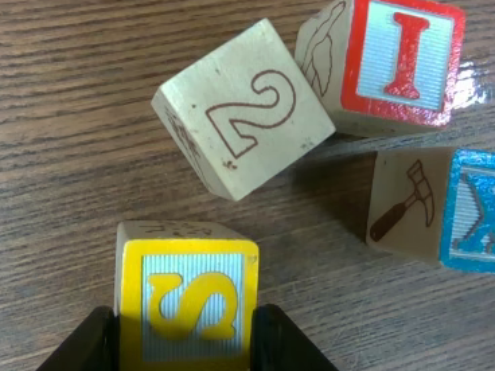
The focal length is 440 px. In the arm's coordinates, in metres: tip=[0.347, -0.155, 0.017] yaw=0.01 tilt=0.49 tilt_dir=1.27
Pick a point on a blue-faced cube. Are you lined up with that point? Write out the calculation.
Blue-faced cube: pixel (459, 199)
Spot straight below the gripper: (186, 329)
Offset right in the image ≈ 0.065 m
Offset up in the image ≈ 0.028 m
Image right, in the arm's axes = (cos(yaw), sin(yaw)) = (cos(0.01), sin(0.01)) = (1.000, 0.010)
Image up, in the arm's axes = (-sin(yaw), cos(yaw)) = (-0.010, 1.000)
Move = offset right × image right + offset up × image up = 0.065 × (1.000, 0.010) + 0.028 × (-0.010, 1.000) = (0.065, 0.029) m
New position = tip + move = (0.347, -0.155) + (0.065, 0.029) = (0.412, -0.126) m
Length of the move = √(0.065² + 0.029²) = 0.071 m
Lined up (within 0.02 m)? 0.071 ≥ 0.02, so no
